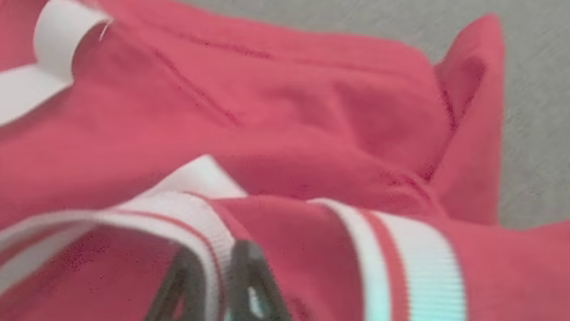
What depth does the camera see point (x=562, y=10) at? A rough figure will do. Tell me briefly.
From the viewpoint of this photo, point (x=562, y=10) is 29 centimetres away.
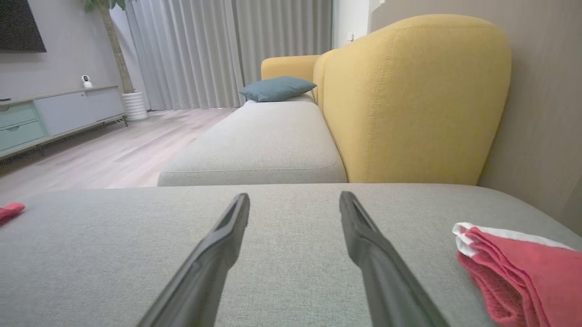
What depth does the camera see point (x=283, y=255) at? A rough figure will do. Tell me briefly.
From the viewpoint of this photo, point (x=283, y=255) is 27 centimetres away.
